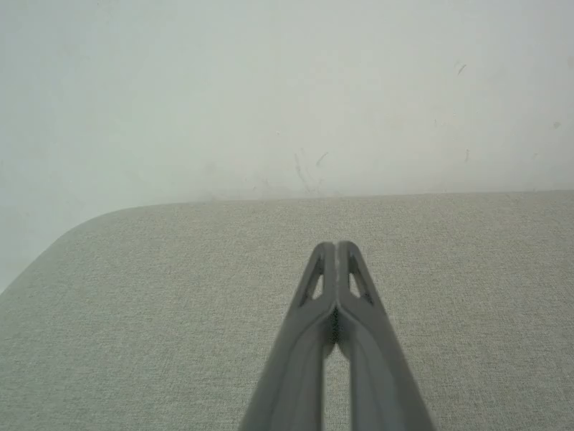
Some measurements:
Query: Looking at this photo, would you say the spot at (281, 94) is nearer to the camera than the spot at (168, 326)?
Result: No.
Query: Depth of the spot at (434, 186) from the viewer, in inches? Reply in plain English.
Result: The distance from the camera to the spot at (434, 186) is 21.4 inches.
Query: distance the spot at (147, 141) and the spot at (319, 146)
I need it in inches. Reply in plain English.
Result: The distance of the spot at (147, 141) from the spot at (319, 146) is about 10.5 inches.
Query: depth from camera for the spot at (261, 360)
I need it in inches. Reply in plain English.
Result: The distance from the camera to the spot at (261, 360) is 9.7 inches.
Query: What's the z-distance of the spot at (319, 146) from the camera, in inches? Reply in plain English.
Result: The scene depth at the spot at (319, 146) is 21.2 inches.
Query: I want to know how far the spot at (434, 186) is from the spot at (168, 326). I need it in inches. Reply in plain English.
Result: As the crow flies, the spot at (434, 186) to the spot at (168, 326) is 17.1 inches.
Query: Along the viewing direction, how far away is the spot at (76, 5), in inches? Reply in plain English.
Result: In camera coordinates, the spot at (76, 5) has a depth of 18.9 inches.
